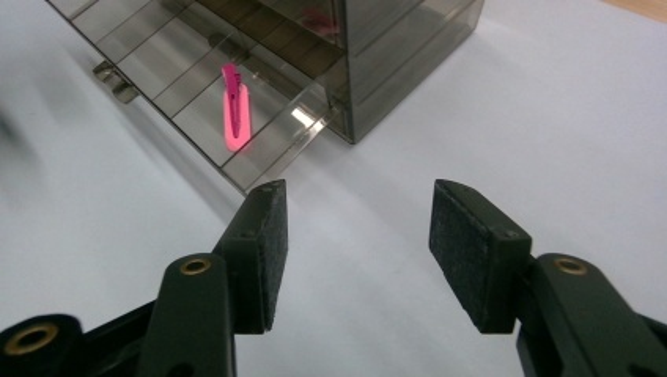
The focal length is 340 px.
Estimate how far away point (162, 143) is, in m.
0.233
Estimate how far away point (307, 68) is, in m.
0.244
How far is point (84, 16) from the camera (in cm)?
30.3
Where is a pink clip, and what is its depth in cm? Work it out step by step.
Pixel: (235, 98)
Edges: (224, 107), (249, 106)
Size in pixels = √((249 − 224)² + (107 − 106)²) = 25 px
Physical size ≈ 1.4 cm
Depth = focal length × physical size / size in pixels = 340 × 1.4 / 25 = 19.0 cm
